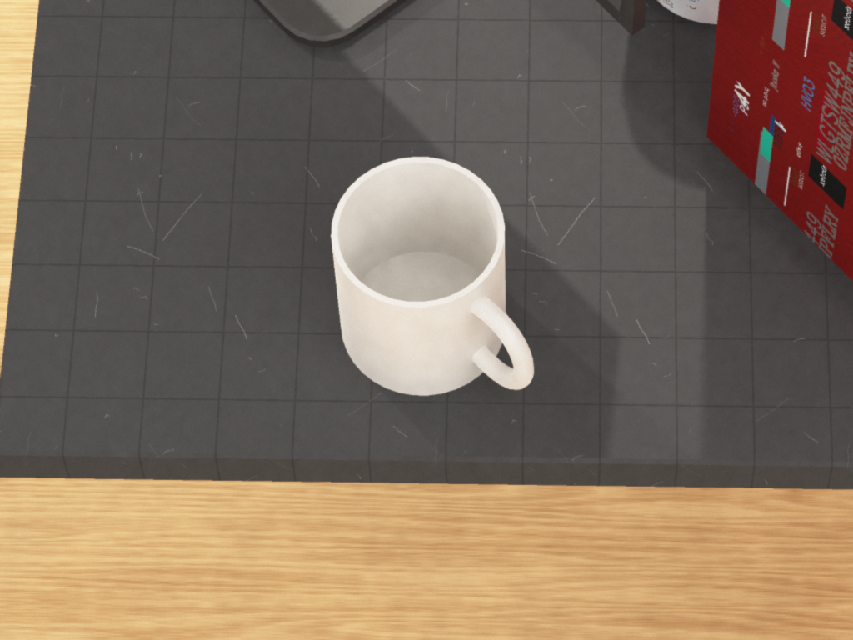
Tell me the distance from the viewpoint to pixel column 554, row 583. 225 cm
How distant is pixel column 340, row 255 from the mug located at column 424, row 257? 11 cm
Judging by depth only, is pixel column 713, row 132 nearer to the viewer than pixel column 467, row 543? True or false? true
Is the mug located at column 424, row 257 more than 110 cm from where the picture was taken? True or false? true
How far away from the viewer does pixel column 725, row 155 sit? 168 cm
